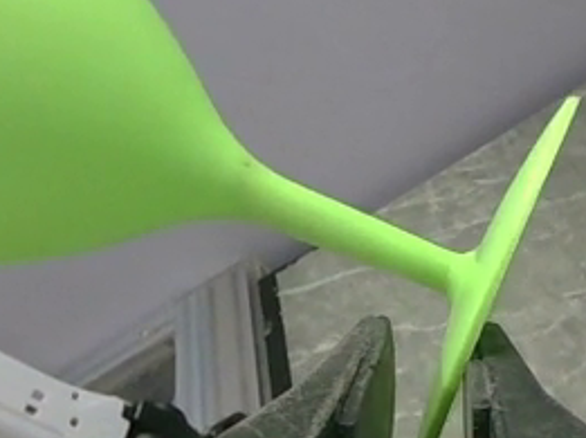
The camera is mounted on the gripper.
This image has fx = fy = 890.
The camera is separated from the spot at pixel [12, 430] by 58.9 centimetres.
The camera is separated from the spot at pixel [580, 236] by 69.0 centimetres.
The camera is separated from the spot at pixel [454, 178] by 82.9 centimetres.
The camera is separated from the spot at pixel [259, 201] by 15.8 centimetres.
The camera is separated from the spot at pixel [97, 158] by 15.3 centimetres.
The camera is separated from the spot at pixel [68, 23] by 15.2 centimetres.
